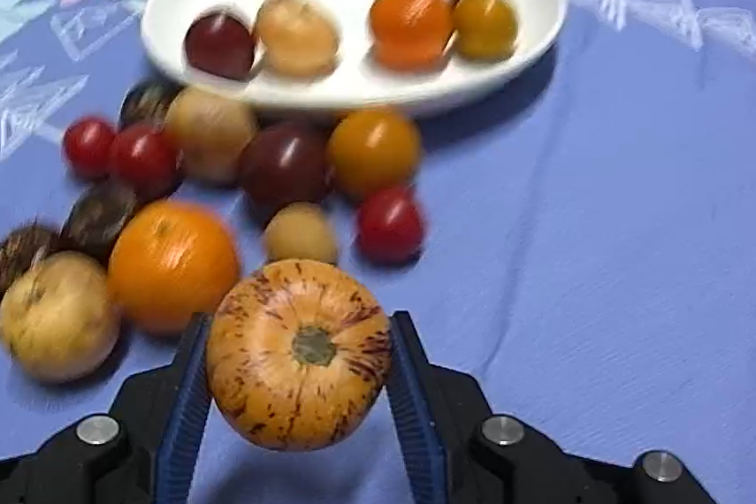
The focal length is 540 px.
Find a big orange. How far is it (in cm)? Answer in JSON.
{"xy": [175, 264], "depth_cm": 17.4}
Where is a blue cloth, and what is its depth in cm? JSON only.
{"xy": [691, 240], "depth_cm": 19.0}
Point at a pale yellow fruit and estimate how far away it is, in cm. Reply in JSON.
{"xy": [57, 320], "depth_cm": 16.4}
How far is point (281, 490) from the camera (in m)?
0.150
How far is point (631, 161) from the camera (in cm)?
22.7
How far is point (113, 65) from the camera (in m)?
0.341
